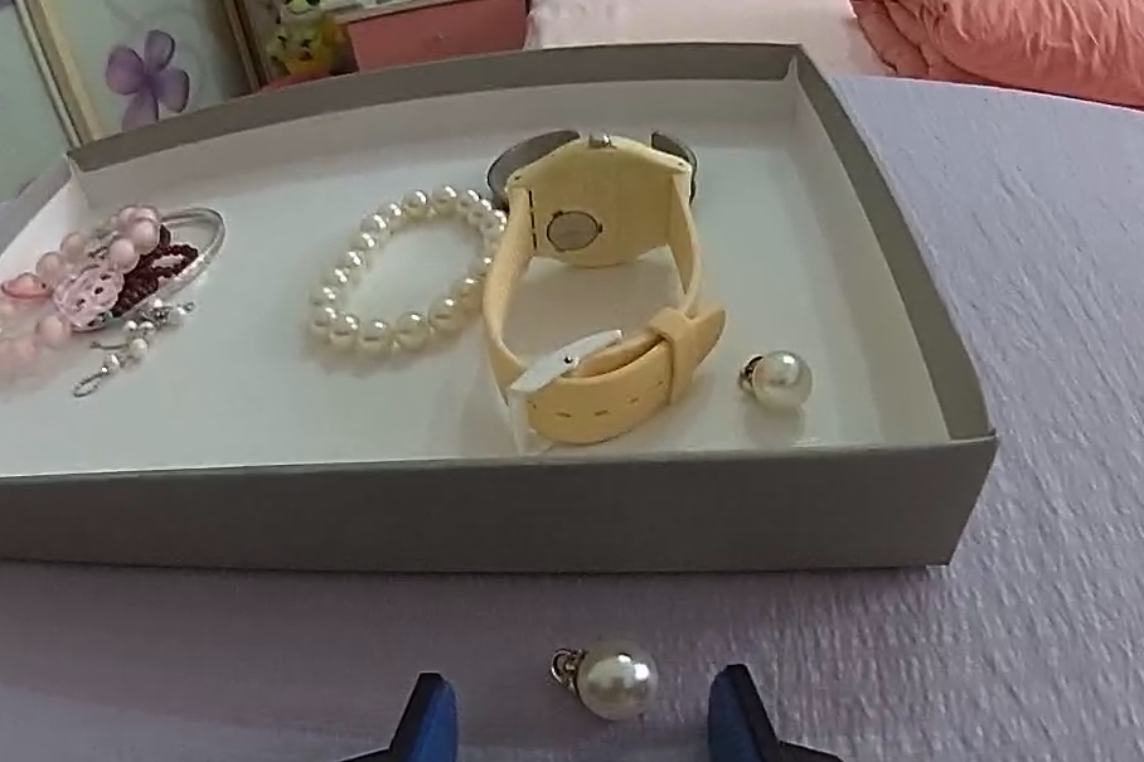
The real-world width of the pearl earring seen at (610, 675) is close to 1.3 cm.
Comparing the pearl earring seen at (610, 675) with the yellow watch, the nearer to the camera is the pearl earring.
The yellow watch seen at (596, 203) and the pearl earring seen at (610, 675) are 12.2 cm apart.
